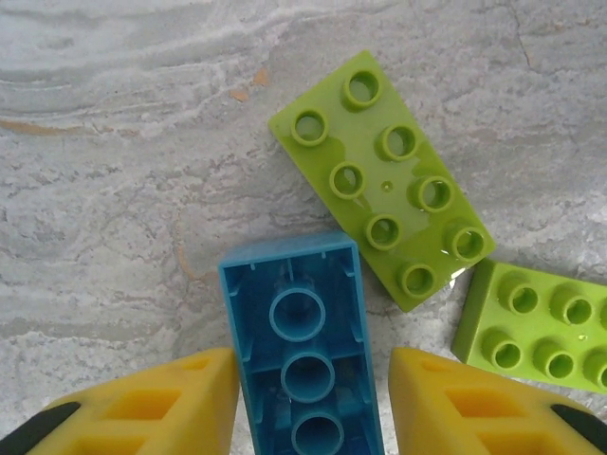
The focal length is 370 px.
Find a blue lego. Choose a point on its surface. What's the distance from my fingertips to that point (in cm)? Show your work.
Where the fingertips would meet: at (313, 368), depth ≈ 9.3 cm
Blue lego: at (291, 289), depth ≈ 8.5 cm
Ahead = object depth - fingertip depth = 8.5 - 9.3 = -0.8 cm
Right of the fingertips ≈ -0.5 cm
Down from the fingertips ≈ -2.1 cm
Straight-line distance = √(ahead² + right² + down²) = √((-0.8)² + (-0.5)² + (-2.1)²) = 2.3 cm
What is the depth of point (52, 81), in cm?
9.7
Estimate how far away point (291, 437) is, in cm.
8.7
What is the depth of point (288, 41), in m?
0.10
